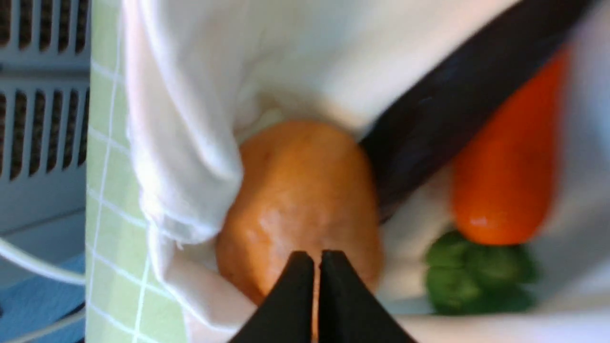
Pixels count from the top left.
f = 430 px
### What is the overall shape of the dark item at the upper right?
Long and narrow

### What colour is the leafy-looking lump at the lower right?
It is dark green.

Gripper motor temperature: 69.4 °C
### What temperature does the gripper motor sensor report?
69.4 °C

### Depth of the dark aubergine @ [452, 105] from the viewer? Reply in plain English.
The dark aubergine @ [452, 105] sits 15.9 cm from the camera.

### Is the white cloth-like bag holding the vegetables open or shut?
The bag is open.

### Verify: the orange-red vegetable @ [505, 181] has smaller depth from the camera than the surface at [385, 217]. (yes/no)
Yes.

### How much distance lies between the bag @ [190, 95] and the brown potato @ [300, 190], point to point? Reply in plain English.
The real-world distance between the bag @ [190, 95] and the brown potato @ [300, 190] is approximately 5.4 cm.

